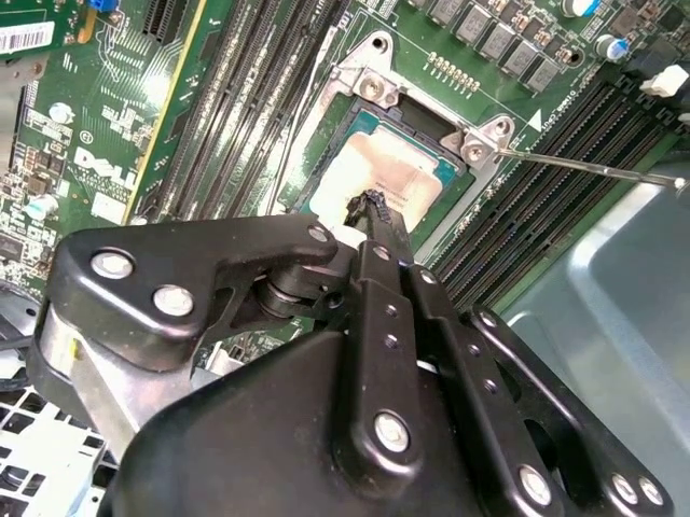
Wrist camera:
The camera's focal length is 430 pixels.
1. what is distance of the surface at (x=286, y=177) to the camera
approx. 176 millimeters
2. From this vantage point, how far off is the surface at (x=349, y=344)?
approx. 85 millimeters
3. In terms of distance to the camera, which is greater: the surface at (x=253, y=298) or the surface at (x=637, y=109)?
the surface at (x=637, y=109)
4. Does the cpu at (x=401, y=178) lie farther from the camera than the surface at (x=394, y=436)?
yep
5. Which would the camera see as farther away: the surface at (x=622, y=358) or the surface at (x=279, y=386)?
the surface at (x=622, y=358)
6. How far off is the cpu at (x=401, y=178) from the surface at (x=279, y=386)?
approx. 115 millimeters
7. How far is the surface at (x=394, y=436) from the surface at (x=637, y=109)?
approx. 160 millimeters
